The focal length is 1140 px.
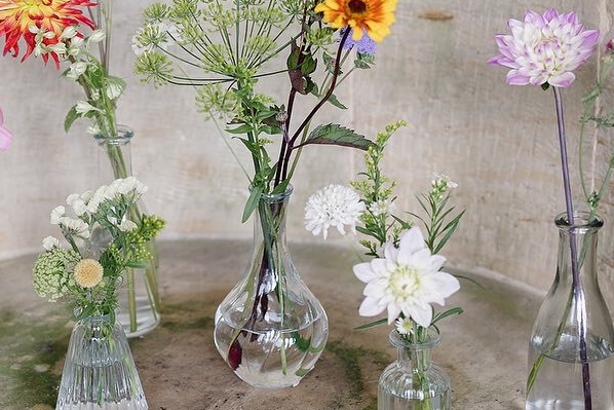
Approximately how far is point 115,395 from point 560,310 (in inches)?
19.1

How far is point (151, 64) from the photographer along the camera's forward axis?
1.25 m

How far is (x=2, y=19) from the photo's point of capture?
1.31 m

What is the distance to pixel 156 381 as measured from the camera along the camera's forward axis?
1.37m

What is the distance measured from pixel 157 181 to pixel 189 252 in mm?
118

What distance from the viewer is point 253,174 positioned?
173 cm

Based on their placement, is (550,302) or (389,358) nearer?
(550,302)

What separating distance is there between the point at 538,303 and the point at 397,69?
1.21 ft

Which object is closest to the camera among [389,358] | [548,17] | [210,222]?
[548,17]

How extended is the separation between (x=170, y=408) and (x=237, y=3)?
0.47m

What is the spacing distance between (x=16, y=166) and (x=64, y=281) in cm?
52

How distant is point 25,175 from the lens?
1.67m

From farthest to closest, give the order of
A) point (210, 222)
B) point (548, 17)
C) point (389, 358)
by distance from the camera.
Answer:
point (210, 222) > point (389, 358) > point (548, 17)

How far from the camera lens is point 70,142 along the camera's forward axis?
1.67 m

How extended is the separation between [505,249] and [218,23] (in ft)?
1.87

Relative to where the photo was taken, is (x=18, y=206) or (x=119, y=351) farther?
(x=18, y=206)

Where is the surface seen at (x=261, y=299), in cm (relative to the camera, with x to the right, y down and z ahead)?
(-5, 11, 132)

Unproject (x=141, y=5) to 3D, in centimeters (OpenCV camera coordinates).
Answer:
(-24, -28, 161)

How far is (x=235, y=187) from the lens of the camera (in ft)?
5.65

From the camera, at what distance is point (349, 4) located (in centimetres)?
111

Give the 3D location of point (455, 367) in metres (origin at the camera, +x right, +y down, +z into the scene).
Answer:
(0.18, 0.20, 1.41)

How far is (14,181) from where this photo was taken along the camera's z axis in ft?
5.46

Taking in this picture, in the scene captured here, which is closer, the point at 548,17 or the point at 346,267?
the point at 548,17
